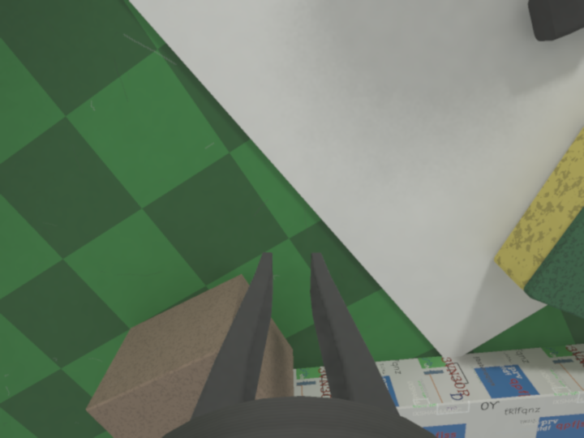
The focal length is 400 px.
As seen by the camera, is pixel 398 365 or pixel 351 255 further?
pixel 398 365

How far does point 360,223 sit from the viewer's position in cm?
20.1

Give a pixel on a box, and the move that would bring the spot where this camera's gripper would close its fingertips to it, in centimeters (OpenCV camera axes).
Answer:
(180, 365), offset (-4.6, 3.7, -0.9)

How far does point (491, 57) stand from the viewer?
172 millimetres

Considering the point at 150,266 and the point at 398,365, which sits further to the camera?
the point at 398,365

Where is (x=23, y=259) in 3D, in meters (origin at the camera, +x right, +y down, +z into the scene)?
(-0.139, 0.021, 0.208)

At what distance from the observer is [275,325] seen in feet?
0.735

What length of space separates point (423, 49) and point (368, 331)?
0.486 ft

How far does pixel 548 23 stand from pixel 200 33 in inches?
5.42

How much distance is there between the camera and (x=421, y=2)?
0.164 m

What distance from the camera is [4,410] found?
9.76 inches

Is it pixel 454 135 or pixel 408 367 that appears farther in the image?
pixel 408 367

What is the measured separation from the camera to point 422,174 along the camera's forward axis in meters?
0.192

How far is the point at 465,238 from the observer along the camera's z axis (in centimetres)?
20.5

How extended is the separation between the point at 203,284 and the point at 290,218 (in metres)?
0.060

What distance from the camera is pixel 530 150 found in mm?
188

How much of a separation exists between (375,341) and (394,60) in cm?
15.1

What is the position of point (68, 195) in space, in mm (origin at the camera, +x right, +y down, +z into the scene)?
(-108, -12, 195)
